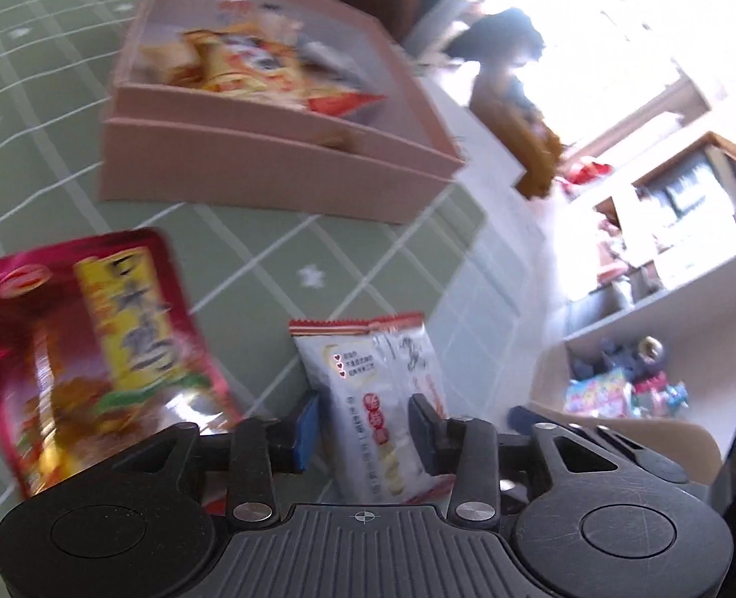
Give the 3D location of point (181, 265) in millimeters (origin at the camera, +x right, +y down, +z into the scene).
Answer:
(-82, -16, 154)

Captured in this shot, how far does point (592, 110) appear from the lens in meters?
3.449

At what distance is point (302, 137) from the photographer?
5.85 inches

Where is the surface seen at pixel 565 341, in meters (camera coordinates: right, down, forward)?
(1.226, 0.255, 2.116)

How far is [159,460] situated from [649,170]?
4222 mm

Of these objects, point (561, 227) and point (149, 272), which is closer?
point (149, 272)

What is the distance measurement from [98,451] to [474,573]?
0.118 m

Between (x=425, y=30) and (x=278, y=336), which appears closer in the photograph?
(x=278, y=336)

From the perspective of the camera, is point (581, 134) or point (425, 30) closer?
point (425, 30)

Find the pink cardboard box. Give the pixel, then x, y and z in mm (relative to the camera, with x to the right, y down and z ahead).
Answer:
[270, 164], at (-42, -59, 155)

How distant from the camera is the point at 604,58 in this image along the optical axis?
3017 mm

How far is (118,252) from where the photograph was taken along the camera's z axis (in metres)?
0.128

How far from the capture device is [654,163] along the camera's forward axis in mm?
2797

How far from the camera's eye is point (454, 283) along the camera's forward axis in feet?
0.884

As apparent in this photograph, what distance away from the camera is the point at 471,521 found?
57 mm

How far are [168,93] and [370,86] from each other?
0.643 ft

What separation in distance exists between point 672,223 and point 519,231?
140.78 inches

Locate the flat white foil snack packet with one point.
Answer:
(376, 382)

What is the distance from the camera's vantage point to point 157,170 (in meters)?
0.132
